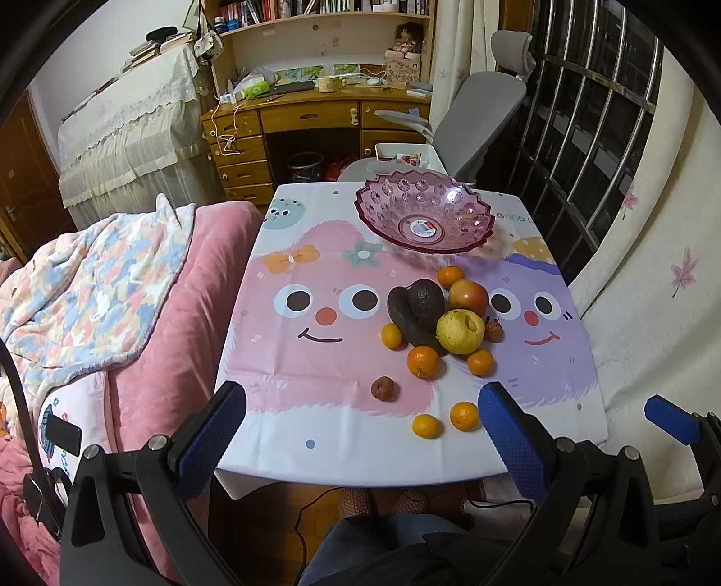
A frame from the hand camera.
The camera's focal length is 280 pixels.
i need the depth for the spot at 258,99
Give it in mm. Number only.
1079

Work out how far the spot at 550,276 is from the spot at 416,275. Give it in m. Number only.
0.312

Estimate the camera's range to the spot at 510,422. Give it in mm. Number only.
81

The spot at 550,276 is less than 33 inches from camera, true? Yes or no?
Yes

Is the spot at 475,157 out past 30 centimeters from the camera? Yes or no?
Yes

